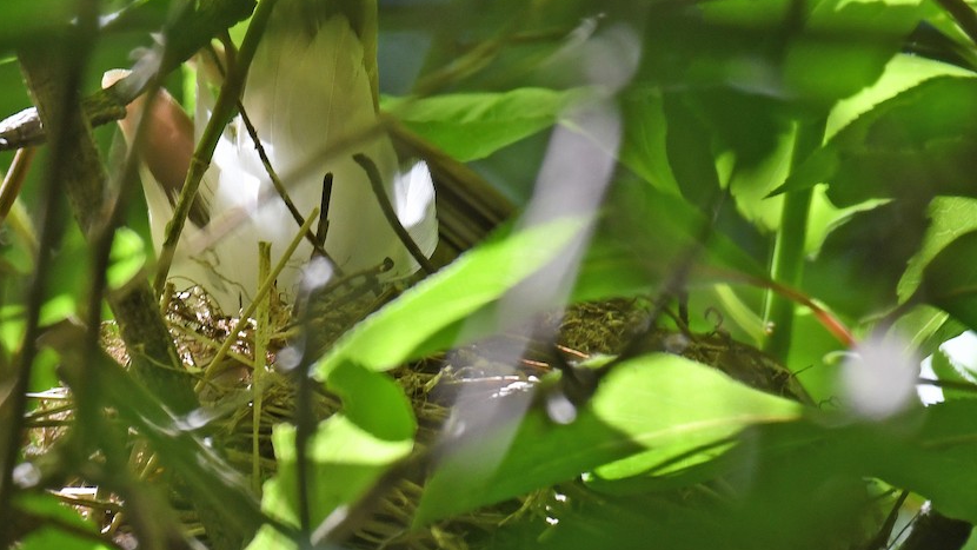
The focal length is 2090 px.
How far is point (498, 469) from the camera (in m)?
0.494
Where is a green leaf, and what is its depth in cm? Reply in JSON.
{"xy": [604, 432], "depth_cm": 49.7}
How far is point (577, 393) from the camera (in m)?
0.489
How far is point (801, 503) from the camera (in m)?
0.461
